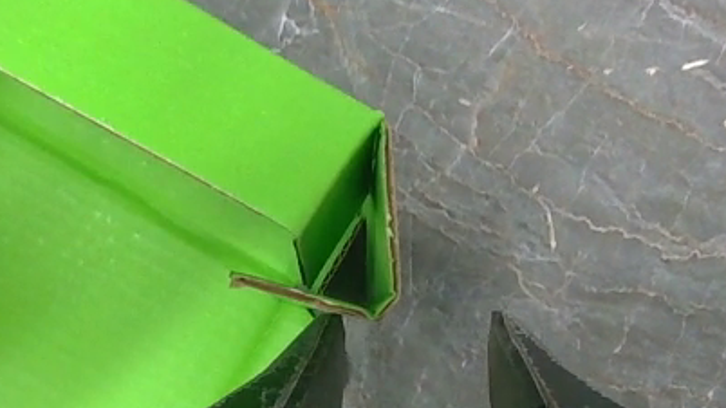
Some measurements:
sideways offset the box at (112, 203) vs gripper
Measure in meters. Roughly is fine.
0.07m to the left
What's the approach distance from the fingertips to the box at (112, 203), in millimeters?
37mm
